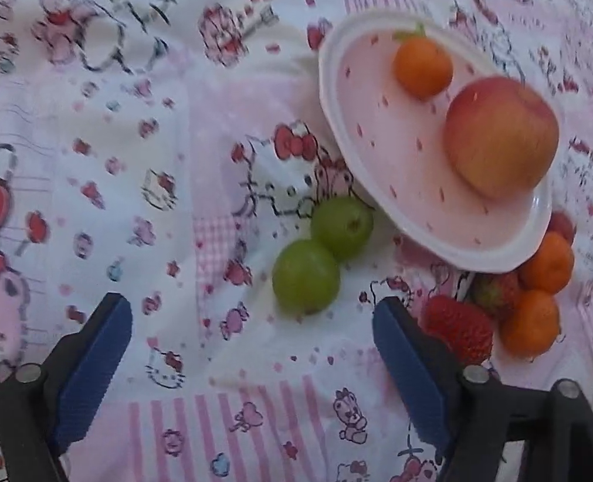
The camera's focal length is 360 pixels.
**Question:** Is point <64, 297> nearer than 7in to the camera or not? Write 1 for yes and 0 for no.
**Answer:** 1

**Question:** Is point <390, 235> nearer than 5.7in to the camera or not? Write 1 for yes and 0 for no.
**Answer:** 0

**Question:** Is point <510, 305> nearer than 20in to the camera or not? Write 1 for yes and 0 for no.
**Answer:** 1

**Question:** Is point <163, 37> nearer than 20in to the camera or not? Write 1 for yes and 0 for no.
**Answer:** 1

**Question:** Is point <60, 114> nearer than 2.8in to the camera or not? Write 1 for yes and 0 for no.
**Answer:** 0

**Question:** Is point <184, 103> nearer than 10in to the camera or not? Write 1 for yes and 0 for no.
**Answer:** 1

